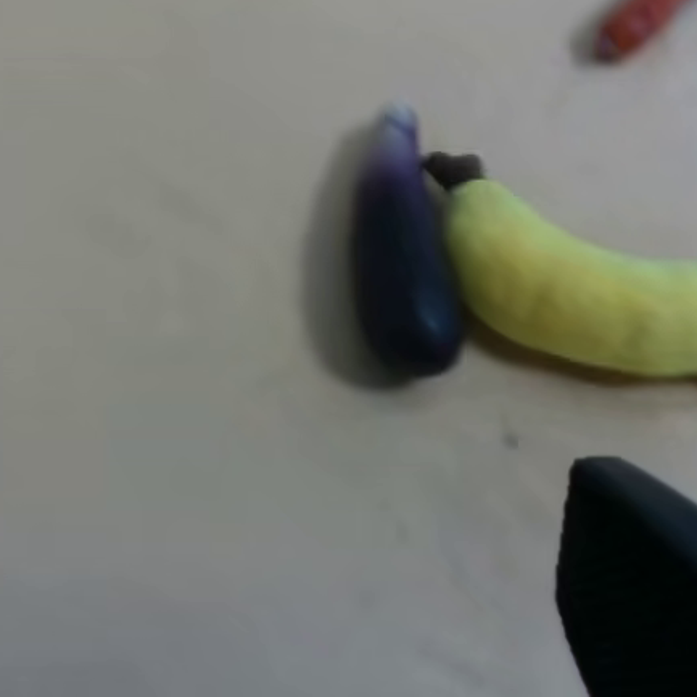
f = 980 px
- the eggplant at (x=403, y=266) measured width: 4.1 cm.
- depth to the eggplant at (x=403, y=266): 40.4 cm.
